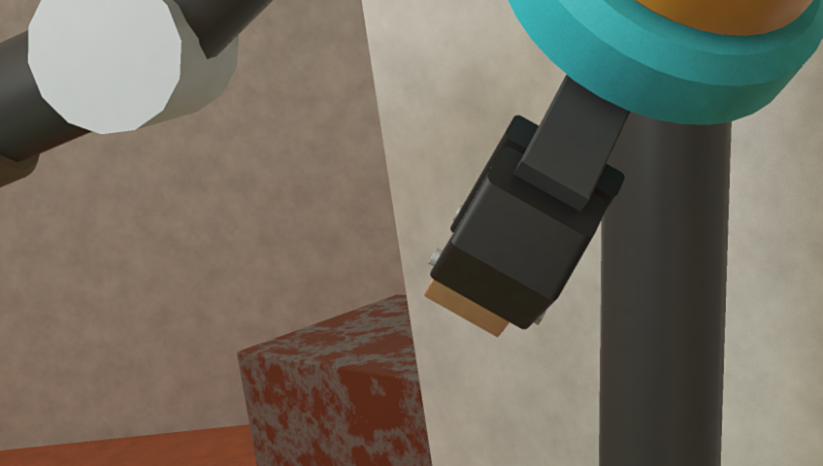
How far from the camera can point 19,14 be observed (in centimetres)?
363.3

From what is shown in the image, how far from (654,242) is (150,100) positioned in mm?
202

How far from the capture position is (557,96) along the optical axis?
28.6cm

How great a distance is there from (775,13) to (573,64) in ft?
0.147

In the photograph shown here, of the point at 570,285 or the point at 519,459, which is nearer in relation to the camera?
the point at 570,285

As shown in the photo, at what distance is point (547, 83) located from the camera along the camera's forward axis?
0.776 meters

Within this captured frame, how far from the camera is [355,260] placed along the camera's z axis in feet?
11.985

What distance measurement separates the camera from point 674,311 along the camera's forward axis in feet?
1.564

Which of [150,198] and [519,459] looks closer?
[519,459]

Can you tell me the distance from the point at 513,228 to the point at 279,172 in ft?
11.101

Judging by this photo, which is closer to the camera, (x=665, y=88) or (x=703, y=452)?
(x=665, y=88)

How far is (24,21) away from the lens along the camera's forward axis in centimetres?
363.6

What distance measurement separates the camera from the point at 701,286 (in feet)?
1.565

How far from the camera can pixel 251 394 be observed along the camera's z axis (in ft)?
8.099

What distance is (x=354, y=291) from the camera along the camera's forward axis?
12.044 feet

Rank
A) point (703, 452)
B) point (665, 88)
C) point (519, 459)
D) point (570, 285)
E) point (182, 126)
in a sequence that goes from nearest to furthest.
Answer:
point (665, 88)
point (703, 452)
point (570, 285)
point (519, 459)
point (182, 126)

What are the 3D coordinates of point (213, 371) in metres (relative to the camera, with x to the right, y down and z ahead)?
(-0.597, 0.418, 3.770)

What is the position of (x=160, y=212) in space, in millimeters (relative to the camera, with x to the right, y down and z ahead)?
(-744, -62, 3695)

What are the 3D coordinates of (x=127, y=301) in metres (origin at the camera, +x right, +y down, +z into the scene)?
(-0.857, 0.206, 3.760)

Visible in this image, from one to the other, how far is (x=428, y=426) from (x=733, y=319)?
29.0cm

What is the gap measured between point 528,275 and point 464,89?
1.842 ft

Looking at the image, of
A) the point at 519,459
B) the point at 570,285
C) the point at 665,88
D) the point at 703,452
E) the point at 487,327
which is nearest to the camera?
the point at 665,88

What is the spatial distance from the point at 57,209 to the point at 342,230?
864 millimetres
